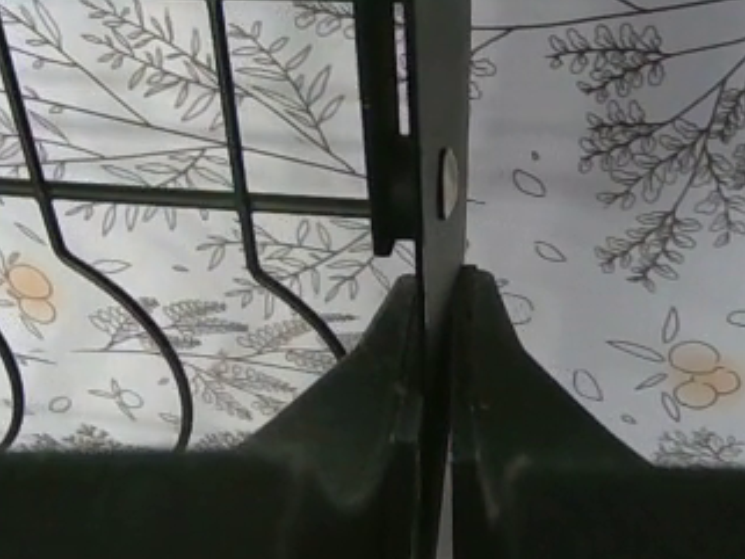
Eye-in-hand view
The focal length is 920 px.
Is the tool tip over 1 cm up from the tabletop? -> Yes
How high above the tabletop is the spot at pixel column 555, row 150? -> It's 0.0 cm up.
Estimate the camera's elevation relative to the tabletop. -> The camera is at 13.9 cm.
